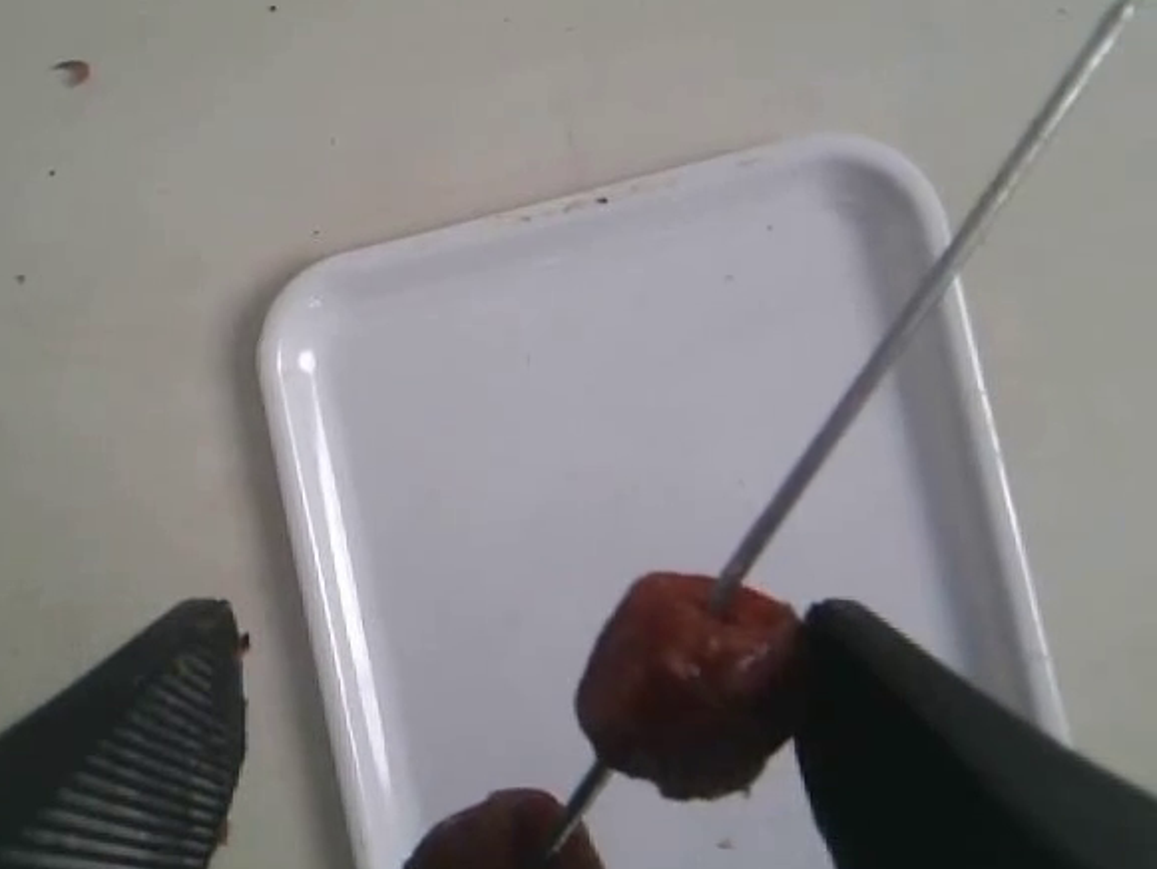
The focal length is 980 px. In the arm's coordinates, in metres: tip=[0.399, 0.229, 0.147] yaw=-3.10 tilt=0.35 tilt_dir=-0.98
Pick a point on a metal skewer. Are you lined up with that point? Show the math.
Metal skewer: pixel (1044, 126)
Going straight down, the gripper lands at: (615, 484)
Gap right in the image ≈ 0.109 m
Gap up in the image ≈ 0.099 m
Image right, in the arm's axes = (cos(yaw), sin(yaw)) = (cos(-3.10), sin(-3.10)) = (-0.999, -0.042)
Image up, in the arm's axes = (-sin(yaw), cos(yaw)) = (0.042, -0.999)
Move = gap right × image right + gap up × image up = 0.109 × (-0.999, -0.042) + 0.099 × (0.042, -0.999) = (-0.105, -0.103) m
New position = tip + move = (0.399, 0.229) + (-0.105, -0.103) = (0.294, 0.126) m
Length of the move = √((-0.105)² + (-0.103)²) = 0.147 m
Lined up (within 0.02 m)? 0.147 ≥ 0.02, so no
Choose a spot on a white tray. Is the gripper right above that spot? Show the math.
White tray: pixel (540, 405)
Going straight down, the gripper lands at: (615, 484)
Gap right in the image ≈ -0.022 m
Gap up in the image ≈ 0.022 m
Image right, in the arm's axes = (cos(yaw), sin(yaw)) = (cos(-3.10), sin(-3.10)) = (-0.999, -0.042)
Image up, in the arm's axes = (-sin(yaw), cos(yaw)) = (0.042, -0.999)
Move = gap right × image right + gap up × image up = -0.022 × (-0.999, -0.042) + 0.022 × (0.042, -0.999) = (0.023, -0.021) m
New position = tip + move = (0.399, 0.229) + (0.023, -0.021) = (0.422, 0.208) m
Length of the move = √(0.023² + (-0.021)²) = 0.031 m
Lined up (within 0.02 m)? 0.031 ≥ 0.02, so no
